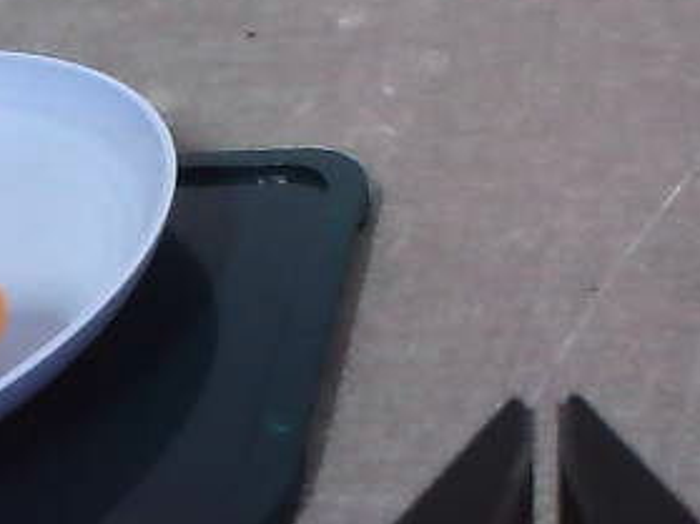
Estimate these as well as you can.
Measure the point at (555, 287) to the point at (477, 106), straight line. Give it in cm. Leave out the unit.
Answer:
10.6
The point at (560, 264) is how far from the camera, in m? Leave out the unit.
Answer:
0.326
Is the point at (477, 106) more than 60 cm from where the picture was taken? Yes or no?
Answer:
No
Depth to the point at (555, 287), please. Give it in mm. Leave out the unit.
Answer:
320
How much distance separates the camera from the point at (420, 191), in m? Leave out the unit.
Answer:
0.364
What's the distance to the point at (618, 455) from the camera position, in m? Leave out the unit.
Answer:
0.104
